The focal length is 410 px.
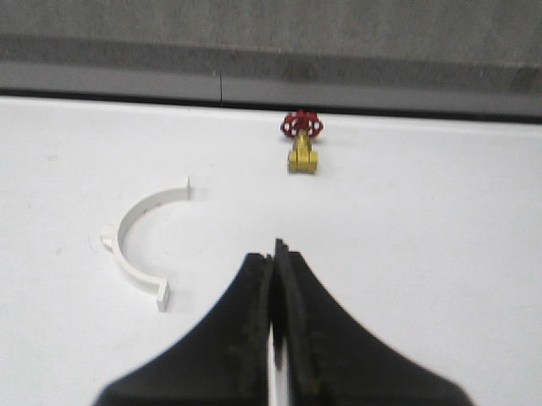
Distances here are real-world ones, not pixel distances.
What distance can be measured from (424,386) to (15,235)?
439mm

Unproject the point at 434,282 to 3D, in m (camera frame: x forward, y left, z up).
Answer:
(0.391, -0.153, -0.092)

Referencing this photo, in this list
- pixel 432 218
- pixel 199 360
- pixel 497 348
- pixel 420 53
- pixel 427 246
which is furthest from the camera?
pixel 420 53

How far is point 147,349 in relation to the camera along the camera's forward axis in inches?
13.21

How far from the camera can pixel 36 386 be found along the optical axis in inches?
12.29

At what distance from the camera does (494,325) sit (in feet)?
1.192

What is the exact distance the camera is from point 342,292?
380 millimetres

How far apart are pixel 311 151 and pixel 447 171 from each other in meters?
0.169

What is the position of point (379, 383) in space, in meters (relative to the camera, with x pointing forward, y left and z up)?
(0.061, -0.016, -0.029)

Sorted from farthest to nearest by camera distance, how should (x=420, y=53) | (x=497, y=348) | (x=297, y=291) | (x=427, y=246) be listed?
(x=420, y=53)
(x=427, y=246)
(x=497, y=348)
(x=297, y=291)

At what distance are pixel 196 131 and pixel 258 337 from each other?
1.560ft

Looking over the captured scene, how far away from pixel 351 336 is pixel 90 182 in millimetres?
441

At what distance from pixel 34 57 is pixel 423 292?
0.526 meters

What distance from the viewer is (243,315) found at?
0.085m

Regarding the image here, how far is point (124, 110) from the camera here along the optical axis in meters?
0.556

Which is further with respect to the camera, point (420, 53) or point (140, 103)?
point (140, 103)

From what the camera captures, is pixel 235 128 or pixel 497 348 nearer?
pixel 497 348

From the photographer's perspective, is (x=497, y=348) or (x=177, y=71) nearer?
(x=497, y=348)

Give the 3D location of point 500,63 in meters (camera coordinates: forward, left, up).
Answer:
(0.522, -0.285, 0.150)

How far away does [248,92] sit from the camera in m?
0.561

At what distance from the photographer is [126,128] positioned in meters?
0.530

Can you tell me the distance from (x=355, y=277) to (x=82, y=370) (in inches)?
9.51

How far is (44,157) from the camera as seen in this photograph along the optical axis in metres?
0.484
